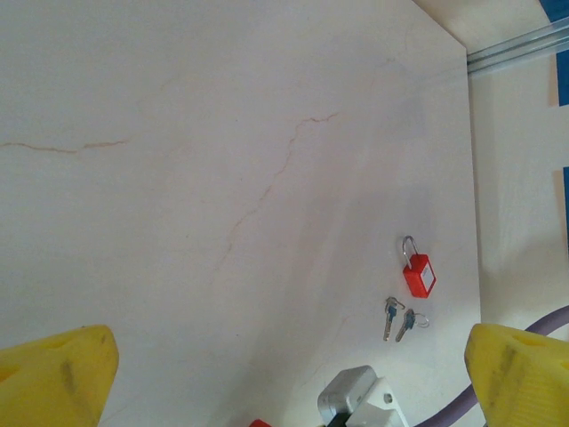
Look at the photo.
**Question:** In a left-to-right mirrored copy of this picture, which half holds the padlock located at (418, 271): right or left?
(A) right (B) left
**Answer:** (B) left

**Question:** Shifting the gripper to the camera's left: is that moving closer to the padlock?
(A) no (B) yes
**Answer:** (A) no

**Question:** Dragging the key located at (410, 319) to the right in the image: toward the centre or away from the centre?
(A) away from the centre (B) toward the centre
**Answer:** (A) away from the centre

